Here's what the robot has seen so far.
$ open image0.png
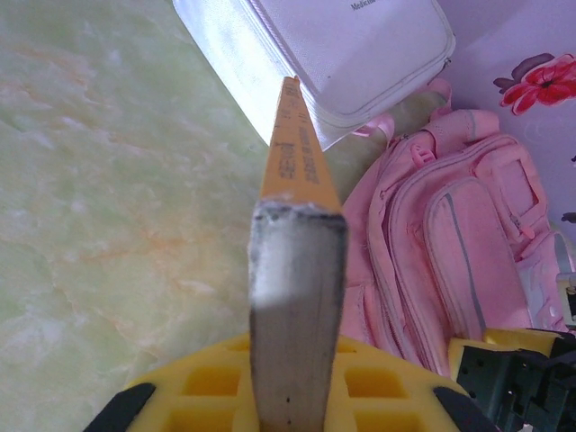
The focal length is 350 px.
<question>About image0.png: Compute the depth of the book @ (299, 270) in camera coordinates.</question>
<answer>50 millimeters.</answer>
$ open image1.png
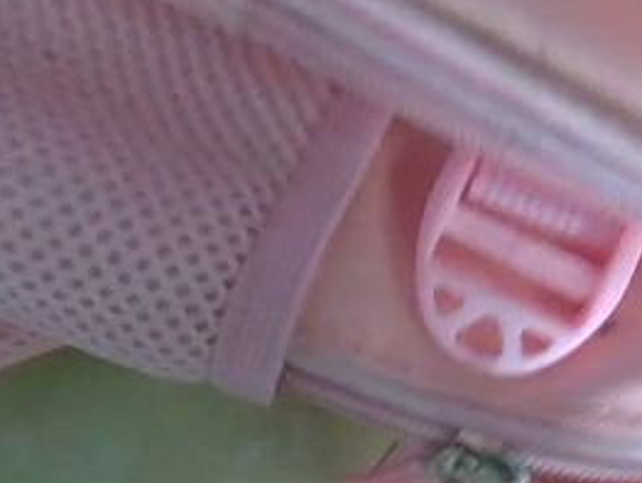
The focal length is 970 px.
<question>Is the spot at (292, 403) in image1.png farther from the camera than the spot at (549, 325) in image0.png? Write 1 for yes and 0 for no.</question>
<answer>0</answer>
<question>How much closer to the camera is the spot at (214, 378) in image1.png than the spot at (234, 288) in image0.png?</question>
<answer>162 millimeters.</answer>
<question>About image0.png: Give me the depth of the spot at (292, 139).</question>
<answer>82 millimeters.</answer>
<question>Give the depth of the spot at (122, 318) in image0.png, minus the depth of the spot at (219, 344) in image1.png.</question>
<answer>116 millimeters.</answer>
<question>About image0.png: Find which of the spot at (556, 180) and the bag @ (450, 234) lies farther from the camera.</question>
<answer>The spot at (556, 180).</answer>
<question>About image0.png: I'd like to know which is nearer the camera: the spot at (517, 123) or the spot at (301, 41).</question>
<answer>The spot at (301, 41).</answer>
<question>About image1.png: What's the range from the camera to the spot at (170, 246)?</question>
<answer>138 millimeters.</answer>
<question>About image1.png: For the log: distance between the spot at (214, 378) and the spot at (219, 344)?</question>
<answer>7 millimeters.</answer>
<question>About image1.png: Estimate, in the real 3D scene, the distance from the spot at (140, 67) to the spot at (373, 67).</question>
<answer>35 millimeters.</answer>
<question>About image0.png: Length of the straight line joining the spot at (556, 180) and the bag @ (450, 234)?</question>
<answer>407 millimeters.</answer>
